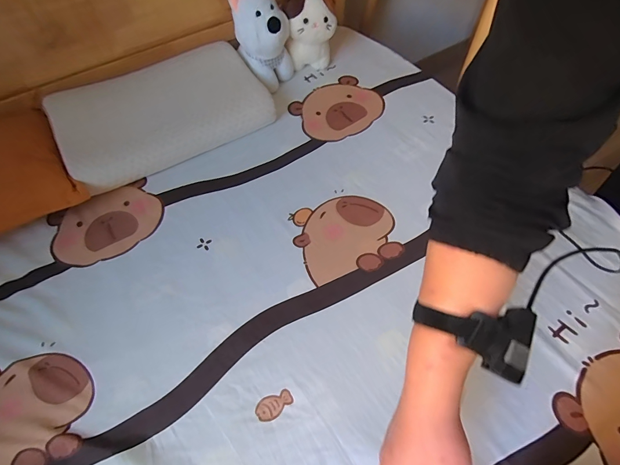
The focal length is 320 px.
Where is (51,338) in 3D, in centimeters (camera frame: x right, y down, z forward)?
(-43.6, 17.9, 51.5)

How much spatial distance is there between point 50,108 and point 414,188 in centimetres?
77.5

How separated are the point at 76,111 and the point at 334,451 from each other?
0.799 m

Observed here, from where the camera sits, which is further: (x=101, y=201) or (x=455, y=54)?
(x=455, y=54)

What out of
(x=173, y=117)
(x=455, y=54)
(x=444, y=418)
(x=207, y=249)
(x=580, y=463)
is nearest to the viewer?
(x=444, y=418)

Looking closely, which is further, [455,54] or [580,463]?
[455,54]

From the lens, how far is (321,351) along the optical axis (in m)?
0.520

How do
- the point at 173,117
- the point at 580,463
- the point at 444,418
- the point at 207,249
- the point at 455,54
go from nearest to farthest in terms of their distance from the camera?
the point at 444,418, the point at 580,463, the point at 207,249, the point at 173,117, the point at 455,54

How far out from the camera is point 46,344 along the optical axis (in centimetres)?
50.9

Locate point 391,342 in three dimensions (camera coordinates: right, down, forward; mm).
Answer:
(131, 180, 530)

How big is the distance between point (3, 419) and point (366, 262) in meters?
0.622

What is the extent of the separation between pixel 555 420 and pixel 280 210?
21.76 inches

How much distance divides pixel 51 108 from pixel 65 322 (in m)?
0.449

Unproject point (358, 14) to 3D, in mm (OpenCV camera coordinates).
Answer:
(155, -717, 1095)

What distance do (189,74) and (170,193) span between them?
0.294m

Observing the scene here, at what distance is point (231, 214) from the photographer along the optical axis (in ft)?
2.192

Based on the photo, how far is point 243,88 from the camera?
2.468 feet

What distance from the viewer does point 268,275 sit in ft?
1.949

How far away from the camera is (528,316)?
321 mm

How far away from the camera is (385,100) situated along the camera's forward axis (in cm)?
83.3

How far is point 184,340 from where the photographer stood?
1.711ft

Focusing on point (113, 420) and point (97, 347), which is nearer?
point (113, 420)

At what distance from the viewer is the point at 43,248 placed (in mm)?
602
